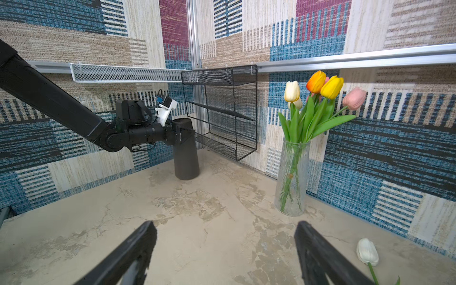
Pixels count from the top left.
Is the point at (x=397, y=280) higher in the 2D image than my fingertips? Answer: No
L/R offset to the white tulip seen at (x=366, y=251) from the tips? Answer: Right 286 millimeters
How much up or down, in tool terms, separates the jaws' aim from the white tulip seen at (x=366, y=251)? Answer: Down 245 millimeters
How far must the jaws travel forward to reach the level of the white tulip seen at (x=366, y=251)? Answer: 129 millimeters
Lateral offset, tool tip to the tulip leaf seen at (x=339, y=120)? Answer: Right 254 millimeters
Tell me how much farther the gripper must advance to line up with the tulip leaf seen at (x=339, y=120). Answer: 268 millimeters
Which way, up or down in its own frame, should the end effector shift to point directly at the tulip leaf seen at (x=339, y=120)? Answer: Down
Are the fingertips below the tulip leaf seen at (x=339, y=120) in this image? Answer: Yes
